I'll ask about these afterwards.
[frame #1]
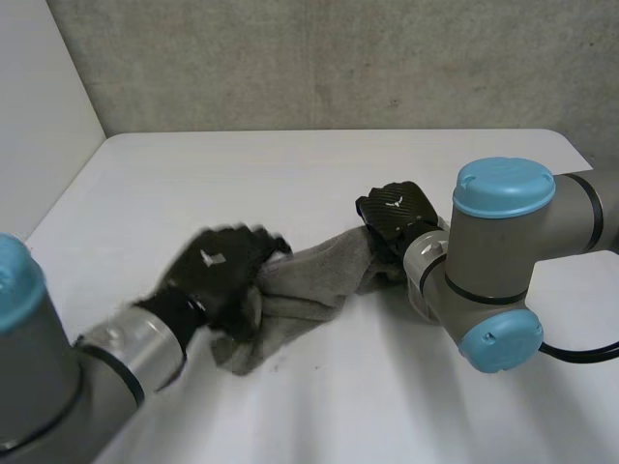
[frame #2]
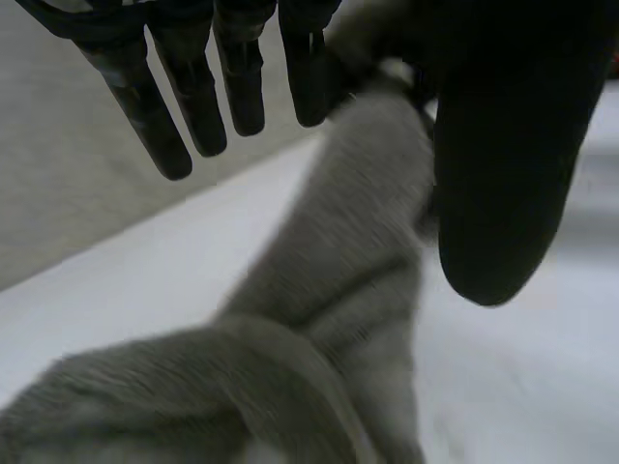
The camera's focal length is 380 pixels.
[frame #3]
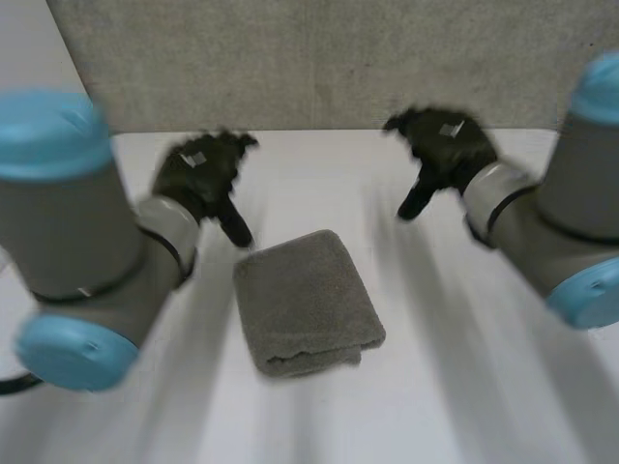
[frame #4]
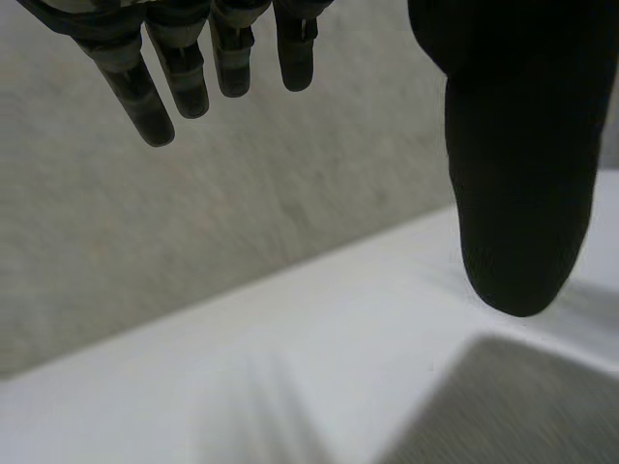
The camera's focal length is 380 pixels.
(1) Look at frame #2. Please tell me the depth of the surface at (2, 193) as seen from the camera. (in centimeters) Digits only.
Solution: 58.1
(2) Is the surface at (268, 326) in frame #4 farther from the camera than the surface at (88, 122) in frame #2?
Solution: No.
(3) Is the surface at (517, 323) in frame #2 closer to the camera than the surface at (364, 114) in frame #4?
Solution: Yes.
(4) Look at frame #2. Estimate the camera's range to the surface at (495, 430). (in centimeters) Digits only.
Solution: 26.4
